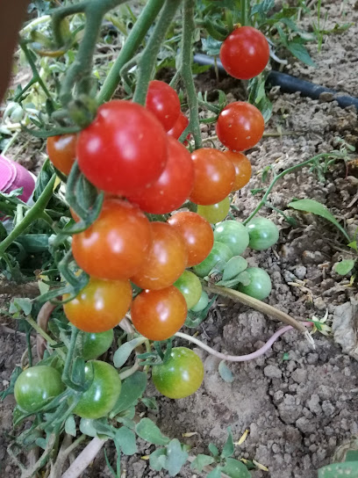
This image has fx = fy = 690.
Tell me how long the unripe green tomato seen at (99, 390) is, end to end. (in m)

0.026

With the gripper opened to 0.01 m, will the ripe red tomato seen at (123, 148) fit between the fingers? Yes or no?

No

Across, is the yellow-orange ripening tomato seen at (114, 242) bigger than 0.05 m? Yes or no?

No

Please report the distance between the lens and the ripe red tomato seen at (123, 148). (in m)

0.216

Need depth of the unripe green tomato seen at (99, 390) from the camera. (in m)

0.312

